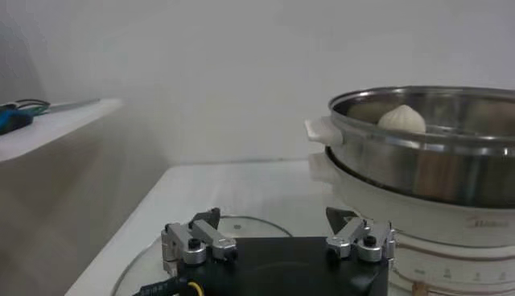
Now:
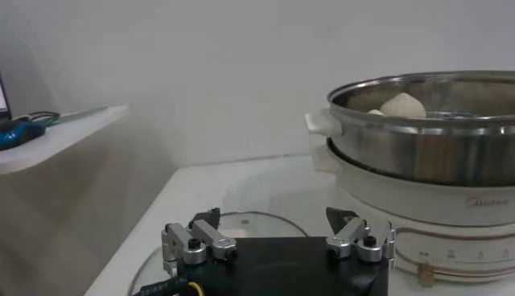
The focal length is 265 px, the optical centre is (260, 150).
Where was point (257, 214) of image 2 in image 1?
[249, 219]
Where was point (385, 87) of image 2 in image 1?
[387, 98]
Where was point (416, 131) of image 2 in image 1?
[418, 146]
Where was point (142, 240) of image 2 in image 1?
[129, 239]
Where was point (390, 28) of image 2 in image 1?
[394, 38]
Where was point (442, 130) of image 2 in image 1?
[444, 147]
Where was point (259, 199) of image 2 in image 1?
[252, 204]
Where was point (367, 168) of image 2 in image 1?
[367, 180]
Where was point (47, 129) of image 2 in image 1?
[34, 118]
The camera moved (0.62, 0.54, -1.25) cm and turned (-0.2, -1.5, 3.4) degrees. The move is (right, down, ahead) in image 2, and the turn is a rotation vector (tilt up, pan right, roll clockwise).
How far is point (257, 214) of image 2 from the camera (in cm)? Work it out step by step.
Match in image 1: (249, 219)
Lens distortion: small
With the camera's turn undone = (249, 219) rotated by (0.2, 1.5, -3.4) degrees = (260, 218)
Parallax in y = 218 - 214 = 4 px, too small to triangulate
Depth ≈ 51.1 cm
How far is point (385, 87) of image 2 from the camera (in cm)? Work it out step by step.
Match in image 1: (387, 98)
Lens distortion: small
With the camera's turn undone = (387, 98) rotated by (0.2, 1.5, -3.4) degrees = (392, 89)
Parallax in x = 392 - 385 = 7 px, too small to triangulate
Depth ≈ 47.8 cm
